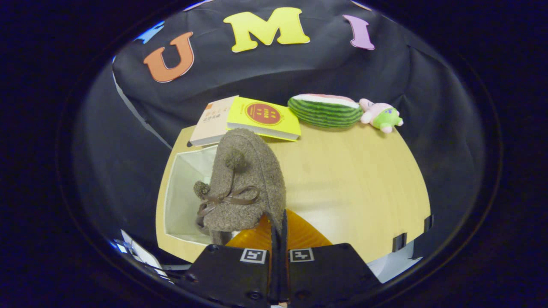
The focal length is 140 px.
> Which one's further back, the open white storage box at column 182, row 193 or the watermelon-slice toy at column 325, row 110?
The farther one is the watermelon-slice toy.
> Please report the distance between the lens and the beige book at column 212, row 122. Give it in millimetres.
461 millimetres.
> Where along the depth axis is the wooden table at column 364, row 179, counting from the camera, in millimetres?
Close to 372 millimetres.
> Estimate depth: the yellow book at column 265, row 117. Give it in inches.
Close to 18.1 inches.
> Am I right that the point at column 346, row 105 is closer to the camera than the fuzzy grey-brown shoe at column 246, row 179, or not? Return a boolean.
false
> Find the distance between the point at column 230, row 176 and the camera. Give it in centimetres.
11.9 centimetres from the camera.
